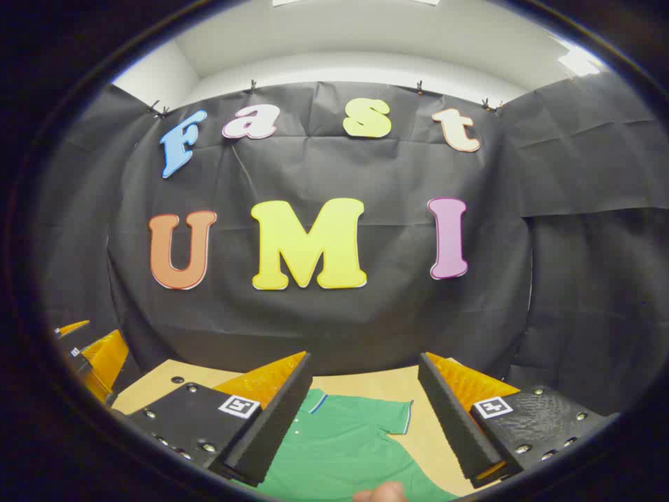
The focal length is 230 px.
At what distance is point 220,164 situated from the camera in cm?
69.1

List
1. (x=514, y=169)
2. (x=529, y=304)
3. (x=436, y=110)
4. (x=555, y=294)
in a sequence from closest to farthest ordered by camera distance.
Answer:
(x=555, y=294) < (x=529, y=304) < (x=514, y=169) < (x=436, y=110)

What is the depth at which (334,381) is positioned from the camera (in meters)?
0.60

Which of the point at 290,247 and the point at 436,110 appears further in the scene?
the point at 436,110

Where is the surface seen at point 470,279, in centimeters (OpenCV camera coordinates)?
(48.3, 11.7, 68.8)

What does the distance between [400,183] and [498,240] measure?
46.7 centimetres

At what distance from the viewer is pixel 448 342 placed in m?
0.68

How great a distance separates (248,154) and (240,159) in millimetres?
33

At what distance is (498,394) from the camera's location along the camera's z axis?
6.3cm

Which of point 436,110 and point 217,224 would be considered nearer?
point 217,224

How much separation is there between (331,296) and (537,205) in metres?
0.92

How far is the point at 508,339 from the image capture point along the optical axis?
653 millimetres

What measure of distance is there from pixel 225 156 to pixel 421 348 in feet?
3.47

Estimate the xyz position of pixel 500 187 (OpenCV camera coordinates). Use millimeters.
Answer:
(689, -320, 726)

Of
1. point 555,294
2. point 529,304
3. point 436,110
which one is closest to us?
point 555,294

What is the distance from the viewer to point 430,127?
29.98 inches

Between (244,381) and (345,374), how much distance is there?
0.69 m

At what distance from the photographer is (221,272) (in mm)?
658

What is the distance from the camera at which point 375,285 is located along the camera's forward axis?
2.201 feet

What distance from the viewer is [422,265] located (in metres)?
0.67

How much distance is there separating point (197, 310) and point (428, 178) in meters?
0.97

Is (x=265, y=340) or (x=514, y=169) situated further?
(x=514, y=169)

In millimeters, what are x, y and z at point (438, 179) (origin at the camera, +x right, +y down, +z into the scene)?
(374, -304, 722)
